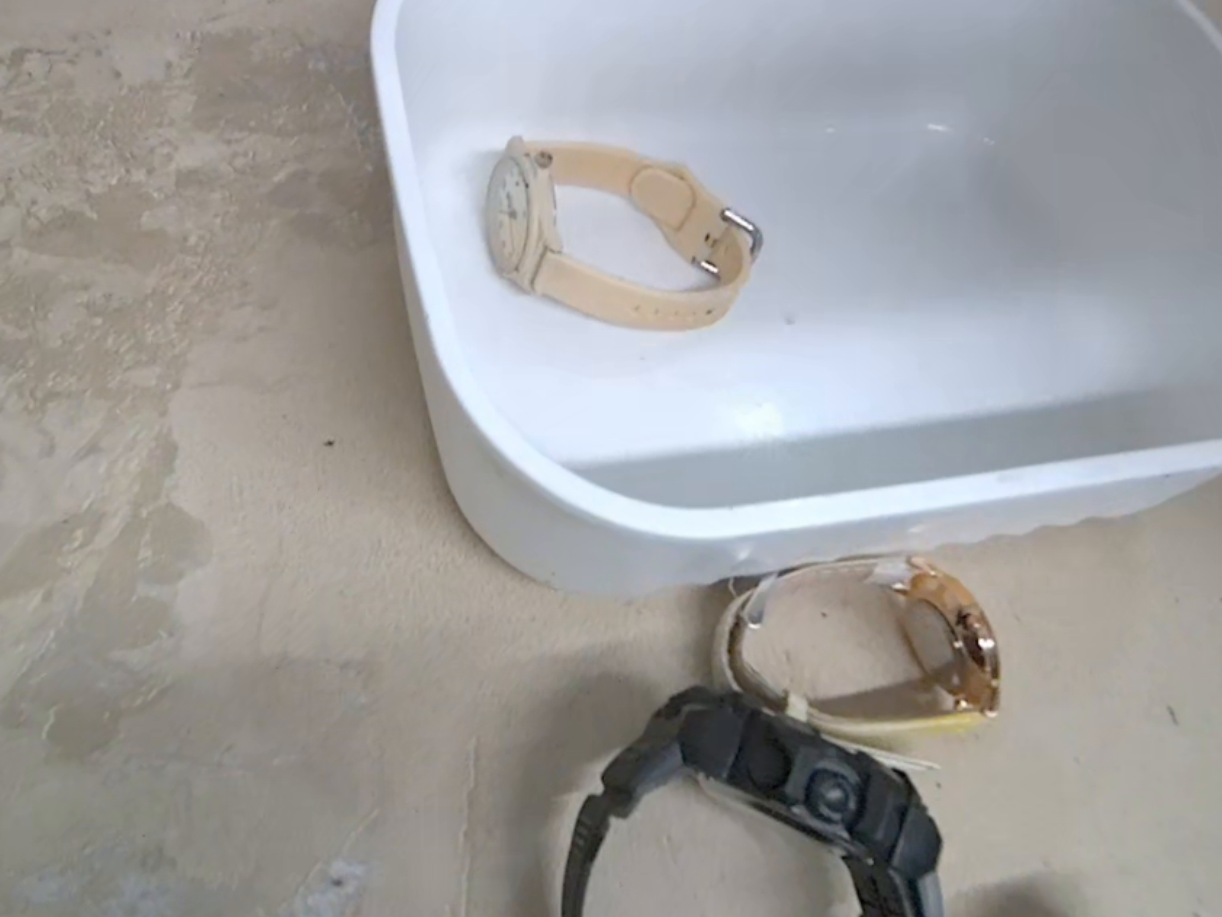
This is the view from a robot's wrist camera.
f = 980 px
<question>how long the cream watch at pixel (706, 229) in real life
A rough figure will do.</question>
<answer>approximately 8 cm</answer>
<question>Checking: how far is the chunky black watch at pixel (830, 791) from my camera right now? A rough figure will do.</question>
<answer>approximately 17 cm</answer>
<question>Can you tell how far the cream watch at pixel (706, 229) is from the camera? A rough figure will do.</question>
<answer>approximately 28 cm</answer>
